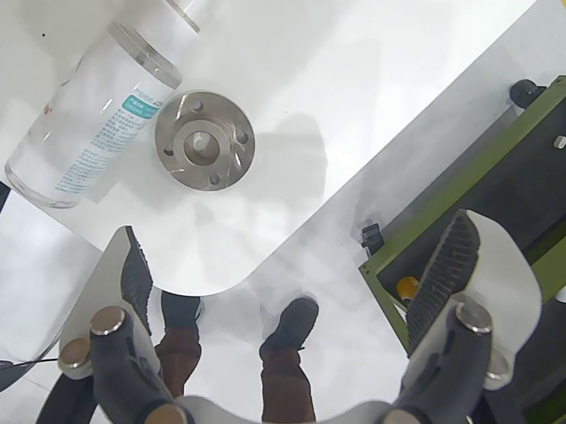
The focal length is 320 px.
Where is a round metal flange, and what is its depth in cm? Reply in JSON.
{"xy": [205, 134], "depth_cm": 17.3}
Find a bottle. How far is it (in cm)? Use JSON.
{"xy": [125, 76], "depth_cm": 13.8}
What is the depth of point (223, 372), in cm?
105.0
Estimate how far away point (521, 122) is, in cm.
70.3
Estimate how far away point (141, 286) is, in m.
0.103
